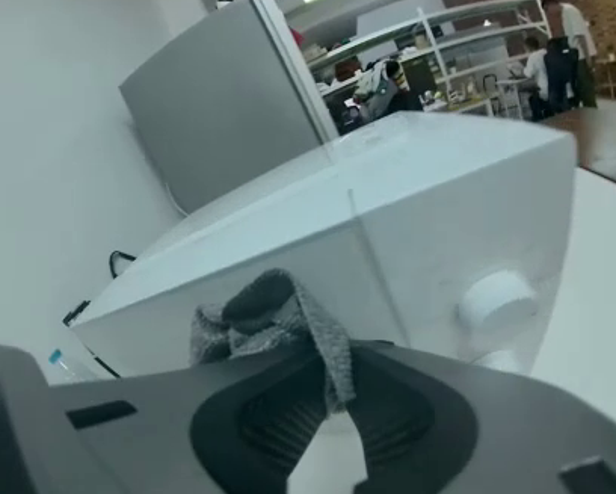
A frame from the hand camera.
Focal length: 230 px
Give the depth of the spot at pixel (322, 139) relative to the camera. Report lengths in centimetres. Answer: 61.7 centimetres
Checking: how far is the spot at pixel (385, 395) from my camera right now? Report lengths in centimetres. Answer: 7.7 centimetres
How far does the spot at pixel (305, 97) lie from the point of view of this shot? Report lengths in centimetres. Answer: 55.8 centimetres
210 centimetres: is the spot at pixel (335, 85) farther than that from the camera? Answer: yes
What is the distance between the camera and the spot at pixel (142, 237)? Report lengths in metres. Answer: 0.665 metres
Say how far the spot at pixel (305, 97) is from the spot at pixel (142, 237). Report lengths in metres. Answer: 0.654 metres
